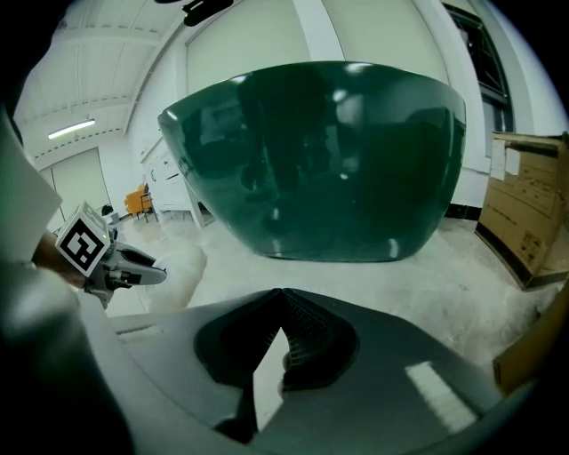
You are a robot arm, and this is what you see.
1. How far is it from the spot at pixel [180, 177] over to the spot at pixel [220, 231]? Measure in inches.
Taking depth into account, the spot at pixel [180, 177] and the spot at pixel [220, 231] are 18.8 in apart.
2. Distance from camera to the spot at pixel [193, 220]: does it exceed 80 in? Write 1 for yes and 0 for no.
0
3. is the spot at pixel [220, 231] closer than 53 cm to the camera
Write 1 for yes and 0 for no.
0
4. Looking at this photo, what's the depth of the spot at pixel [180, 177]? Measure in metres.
The depth of the spot at pixel [180, 177] is 0.752 m.
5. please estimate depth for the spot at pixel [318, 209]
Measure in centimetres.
The spot at pixel [318, 209] is at a depth of 31.6 cm.
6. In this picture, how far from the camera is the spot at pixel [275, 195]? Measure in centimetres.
The spot at pixel [275, 195] lies at roughly 32.0 cm from the camera.
